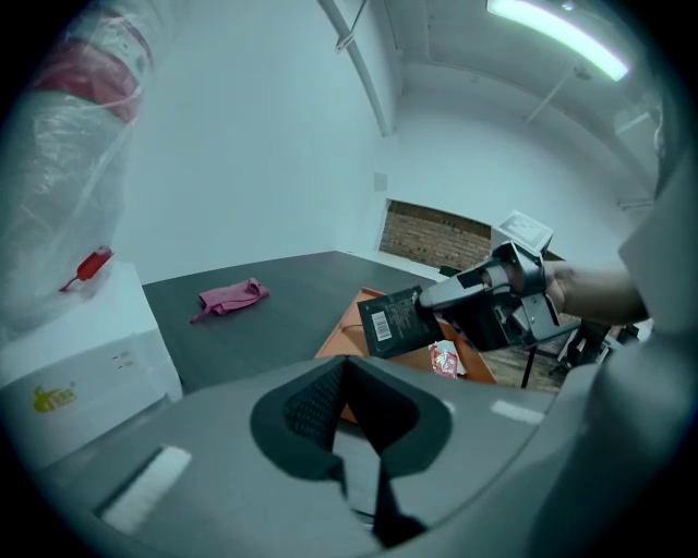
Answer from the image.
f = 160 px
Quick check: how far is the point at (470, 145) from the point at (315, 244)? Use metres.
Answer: About 1.989 metres, straight-line.
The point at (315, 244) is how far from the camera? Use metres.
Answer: It's about 0.999 metres away.
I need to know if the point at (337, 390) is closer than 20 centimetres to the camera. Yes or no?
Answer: Yes.
